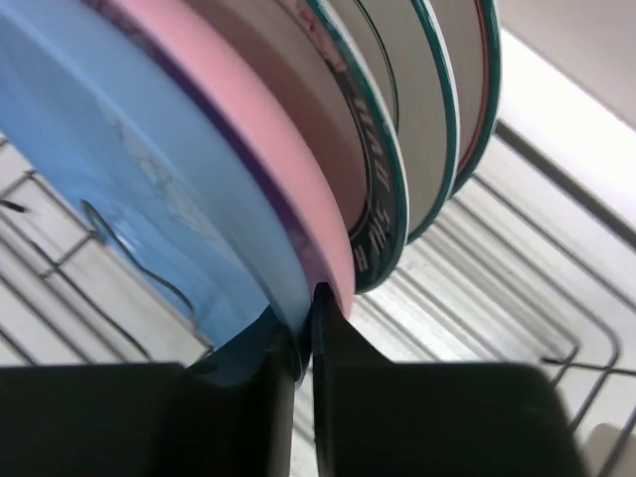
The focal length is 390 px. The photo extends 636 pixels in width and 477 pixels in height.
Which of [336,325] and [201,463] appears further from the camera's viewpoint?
[336,325]

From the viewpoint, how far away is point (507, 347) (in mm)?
289

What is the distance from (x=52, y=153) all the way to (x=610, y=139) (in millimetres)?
392

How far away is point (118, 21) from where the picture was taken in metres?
0.08

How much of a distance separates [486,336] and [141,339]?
0.25 meters

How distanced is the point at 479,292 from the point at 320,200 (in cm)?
22.3

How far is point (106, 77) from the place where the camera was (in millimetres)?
79

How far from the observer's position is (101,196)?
0.634 ft

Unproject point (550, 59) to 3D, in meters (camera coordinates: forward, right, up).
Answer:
(0.326, 0.195, 0.149)

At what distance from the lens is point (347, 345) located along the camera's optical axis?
0.09 meters

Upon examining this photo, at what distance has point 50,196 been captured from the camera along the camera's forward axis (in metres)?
0.30

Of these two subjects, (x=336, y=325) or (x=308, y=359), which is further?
(x=336, y=325)

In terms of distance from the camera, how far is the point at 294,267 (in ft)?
0.36

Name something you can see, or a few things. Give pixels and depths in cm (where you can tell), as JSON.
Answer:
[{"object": "pink plate", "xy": [268, 169], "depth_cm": 9.8}, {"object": "blue plate", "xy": [119, 199]}]

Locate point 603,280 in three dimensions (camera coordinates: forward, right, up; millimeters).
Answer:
(300, 222, -34)

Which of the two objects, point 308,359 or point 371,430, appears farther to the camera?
point 308,359

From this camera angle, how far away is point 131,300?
28.9 cm

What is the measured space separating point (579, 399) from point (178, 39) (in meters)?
0.34
